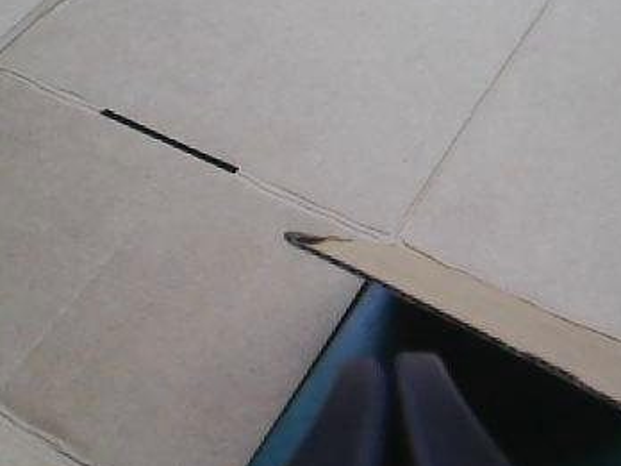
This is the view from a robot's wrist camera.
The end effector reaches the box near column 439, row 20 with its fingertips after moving 2.4 cm right, 1.3 cm up and 24.1 cm forward.
